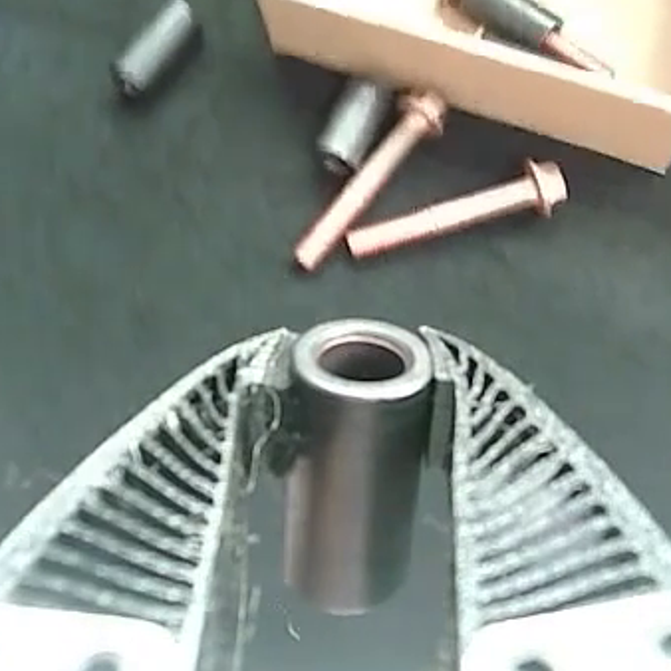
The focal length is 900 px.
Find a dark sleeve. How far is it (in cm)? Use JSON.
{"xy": [356, 471], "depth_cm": 11.8}
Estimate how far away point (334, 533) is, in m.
0.123
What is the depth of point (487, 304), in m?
0.318
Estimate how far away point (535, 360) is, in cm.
30.8
